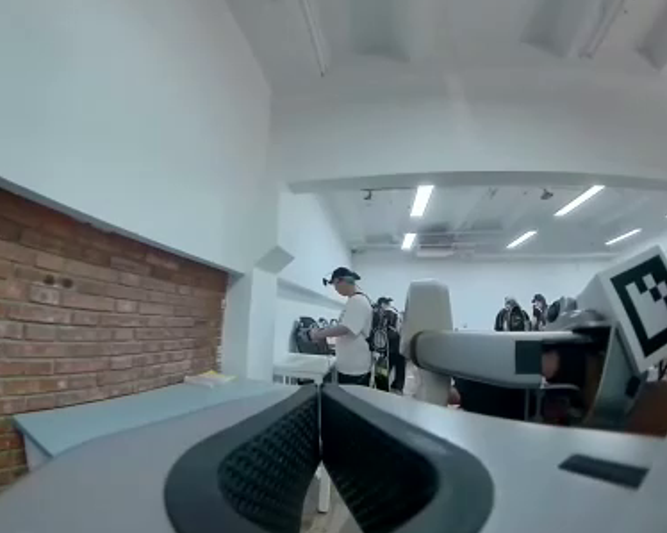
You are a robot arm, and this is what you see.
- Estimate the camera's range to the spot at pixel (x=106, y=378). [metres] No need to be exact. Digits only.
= 0.82
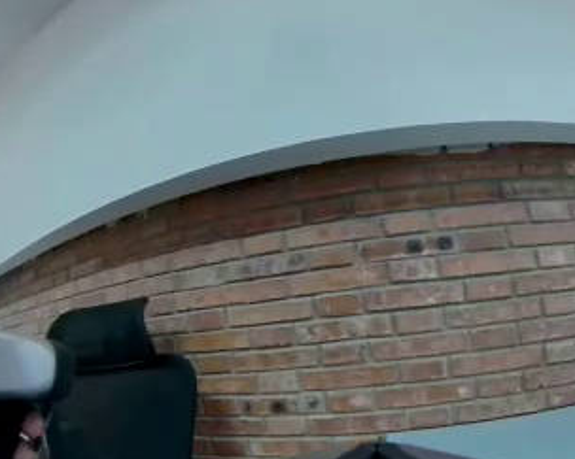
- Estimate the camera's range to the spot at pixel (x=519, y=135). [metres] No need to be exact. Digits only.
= 0.52
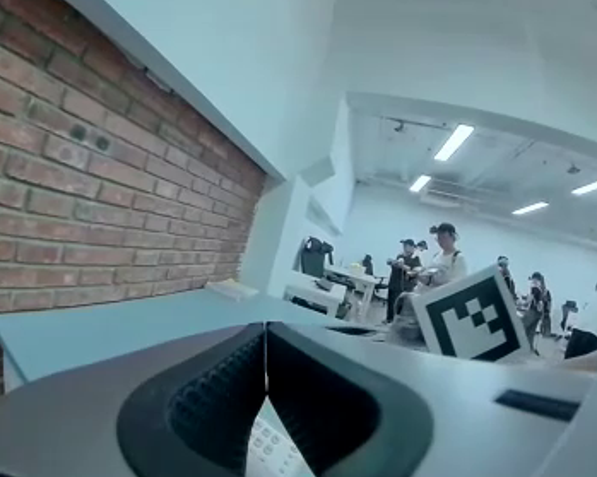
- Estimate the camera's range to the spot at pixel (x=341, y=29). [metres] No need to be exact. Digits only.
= 1.53
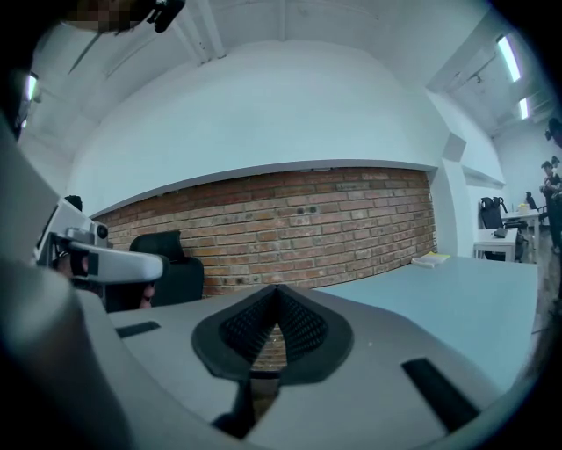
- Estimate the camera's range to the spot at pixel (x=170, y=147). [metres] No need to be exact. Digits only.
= 0.62
